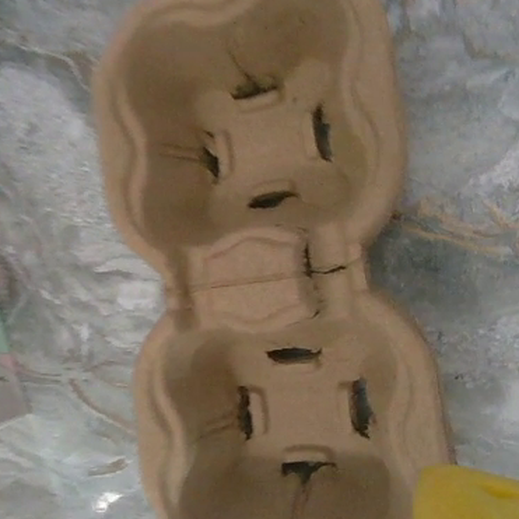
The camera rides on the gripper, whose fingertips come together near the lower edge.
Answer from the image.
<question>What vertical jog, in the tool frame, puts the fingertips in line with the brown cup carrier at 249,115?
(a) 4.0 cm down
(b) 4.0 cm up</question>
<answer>(b) 4.0 cm up</answer>
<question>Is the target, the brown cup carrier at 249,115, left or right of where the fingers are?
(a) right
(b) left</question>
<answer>(a) right</answer>
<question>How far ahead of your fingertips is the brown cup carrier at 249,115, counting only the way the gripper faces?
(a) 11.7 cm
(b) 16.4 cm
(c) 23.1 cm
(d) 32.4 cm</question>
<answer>(b) 16.4 cm</answer>
